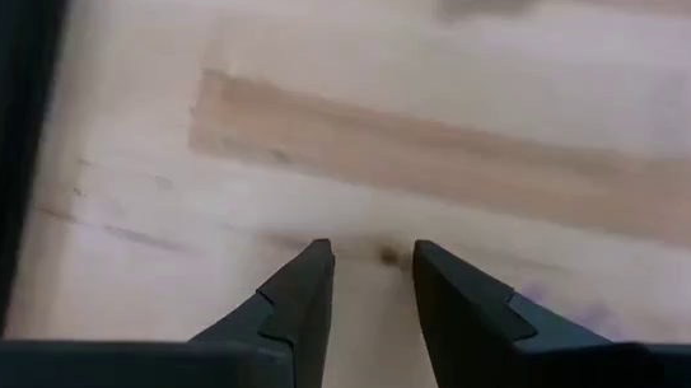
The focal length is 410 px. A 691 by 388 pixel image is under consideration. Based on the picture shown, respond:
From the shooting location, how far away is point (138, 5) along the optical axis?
120 millimetres

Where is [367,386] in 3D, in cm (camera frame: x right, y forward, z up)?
(0.6, 10.8, -5.0)

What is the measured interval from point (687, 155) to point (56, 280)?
0.174m

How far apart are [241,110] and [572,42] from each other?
0.087 meters

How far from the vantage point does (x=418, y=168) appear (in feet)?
0.350

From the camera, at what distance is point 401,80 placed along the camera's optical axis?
10.8 centimetres

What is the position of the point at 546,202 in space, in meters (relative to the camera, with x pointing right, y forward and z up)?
(0.050, 0.102, -0.002)

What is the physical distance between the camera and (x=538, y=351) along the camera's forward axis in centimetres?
5.4

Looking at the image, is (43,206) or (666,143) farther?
(43,206)

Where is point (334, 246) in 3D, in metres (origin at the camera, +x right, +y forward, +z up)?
(-0.003, 0.110, -0.014)

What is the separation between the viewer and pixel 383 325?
10.7 cm

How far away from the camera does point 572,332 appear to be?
0.061 meters

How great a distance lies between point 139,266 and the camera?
11.8 cm

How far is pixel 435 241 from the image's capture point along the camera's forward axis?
0.106m

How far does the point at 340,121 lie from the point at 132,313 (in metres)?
0.081

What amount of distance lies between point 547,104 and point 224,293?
0.098 metres

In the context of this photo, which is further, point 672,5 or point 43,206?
point 43,206

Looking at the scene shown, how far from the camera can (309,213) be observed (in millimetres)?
111

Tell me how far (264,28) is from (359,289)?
0.249 feet
